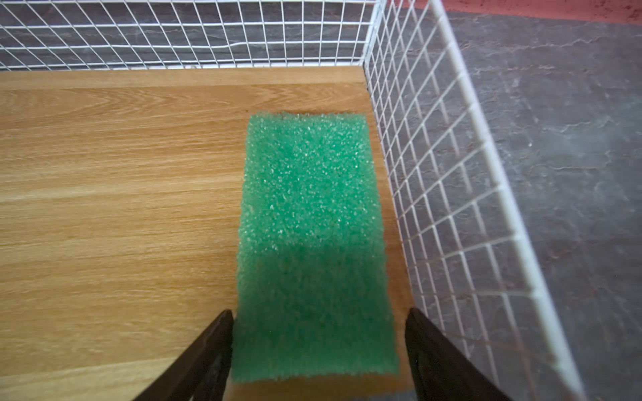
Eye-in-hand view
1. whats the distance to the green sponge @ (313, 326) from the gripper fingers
0.4 cm
